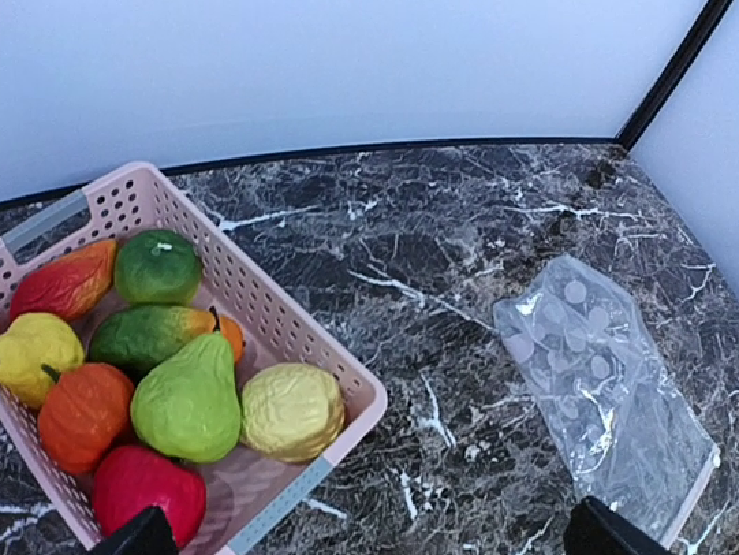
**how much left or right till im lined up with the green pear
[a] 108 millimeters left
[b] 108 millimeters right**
a

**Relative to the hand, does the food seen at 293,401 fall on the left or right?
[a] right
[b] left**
b

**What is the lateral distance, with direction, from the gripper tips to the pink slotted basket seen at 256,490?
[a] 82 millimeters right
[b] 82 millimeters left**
b

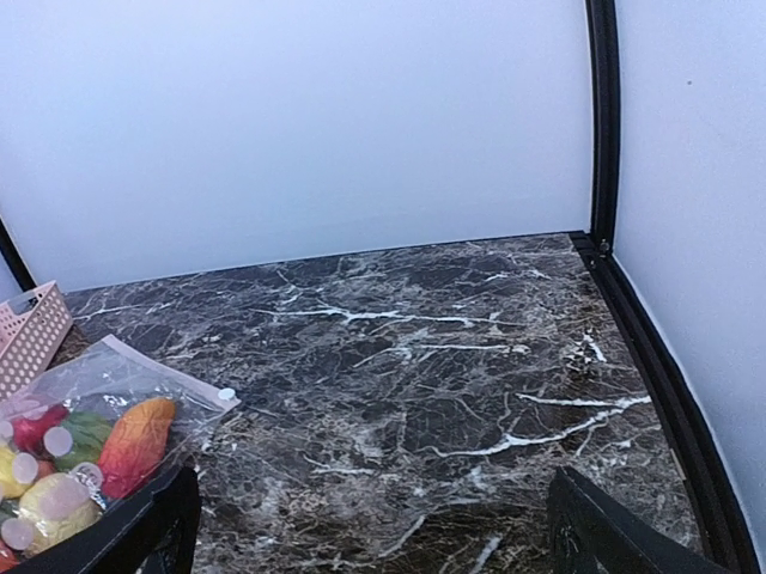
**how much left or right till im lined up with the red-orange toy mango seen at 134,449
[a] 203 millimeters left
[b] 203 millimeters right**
a

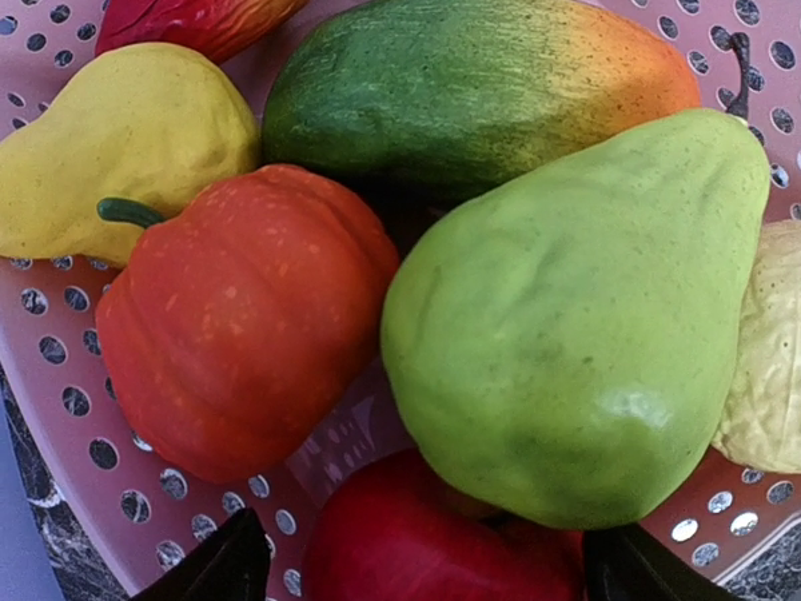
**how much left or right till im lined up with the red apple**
5 millimeters left

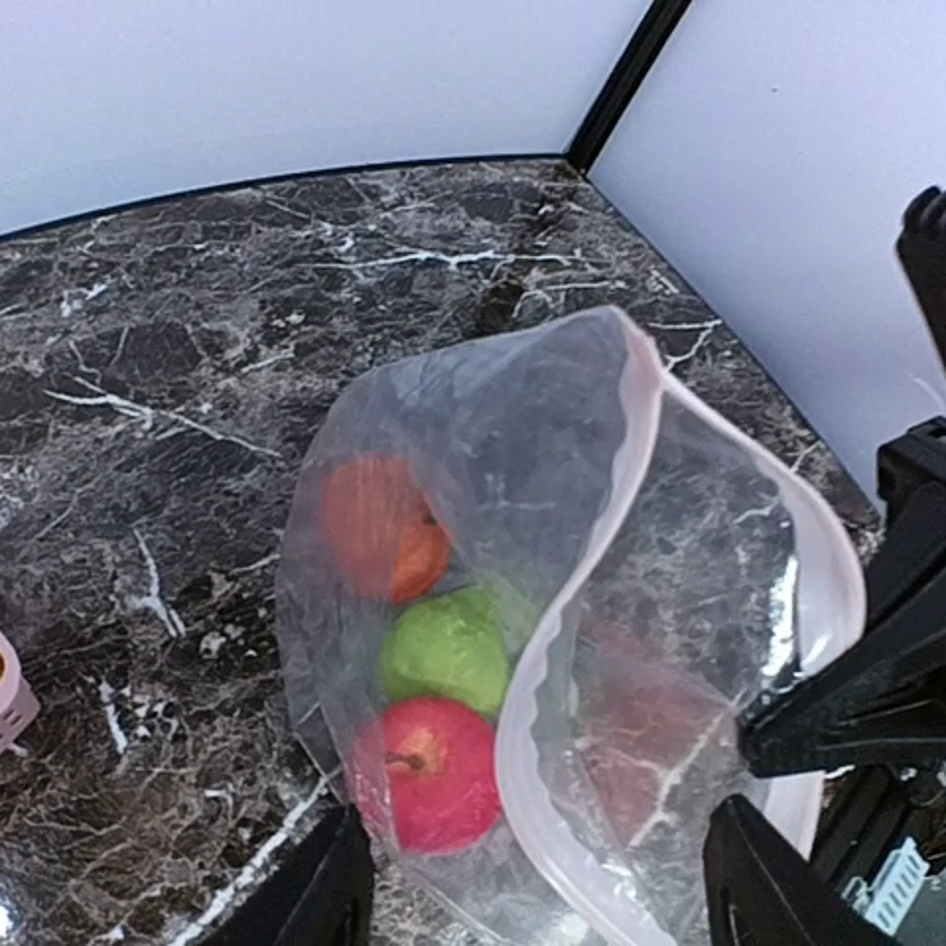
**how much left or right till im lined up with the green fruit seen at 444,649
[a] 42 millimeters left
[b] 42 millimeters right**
a

